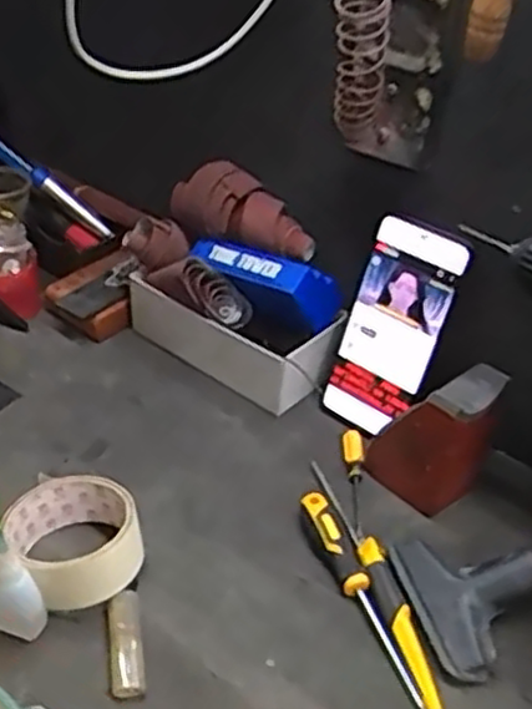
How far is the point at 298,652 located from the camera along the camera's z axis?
0.495 metres

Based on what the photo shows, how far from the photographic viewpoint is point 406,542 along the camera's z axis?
21.74 inches

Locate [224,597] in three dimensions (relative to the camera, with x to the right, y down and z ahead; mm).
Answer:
(-26, 155, 522)

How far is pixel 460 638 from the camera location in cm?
49.9

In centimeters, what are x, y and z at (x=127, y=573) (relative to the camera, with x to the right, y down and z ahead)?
(-8.7, 13.8, 51.0)

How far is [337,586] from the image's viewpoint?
534mm

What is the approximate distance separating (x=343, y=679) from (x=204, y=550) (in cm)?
12.9

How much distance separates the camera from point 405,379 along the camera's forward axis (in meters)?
0.638

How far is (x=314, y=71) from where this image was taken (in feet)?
2.214

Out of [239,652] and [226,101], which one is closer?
[239,652]

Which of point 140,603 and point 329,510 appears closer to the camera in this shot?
point 140,603

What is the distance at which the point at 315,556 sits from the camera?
1.811 feet

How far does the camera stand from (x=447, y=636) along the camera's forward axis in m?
0.503

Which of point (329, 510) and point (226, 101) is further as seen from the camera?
point (226, 101)

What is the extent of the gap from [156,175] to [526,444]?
47.8cm

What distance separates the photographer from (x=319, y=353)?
2.233ft

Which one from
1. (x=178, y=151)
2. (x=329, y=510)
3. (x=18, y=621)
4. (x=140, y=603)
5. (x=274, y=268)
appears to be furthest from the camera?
(x=178, y=151)

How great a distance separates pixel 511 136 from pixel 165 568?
1.130 ft

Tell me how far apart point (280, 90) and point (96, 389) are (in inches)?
11.40

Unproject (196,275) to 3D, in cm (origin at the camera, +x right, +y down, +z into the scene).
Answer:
(-5.6, -6.1, 67.2)

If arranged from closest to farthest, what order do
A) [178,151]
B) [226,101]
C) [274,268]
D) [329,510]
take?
[329,510], [274,268], [226,101], [178,151]

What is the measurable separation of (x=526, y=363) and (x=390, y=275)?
11.6cm

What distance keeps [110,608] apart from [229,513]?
11.7 centimetres
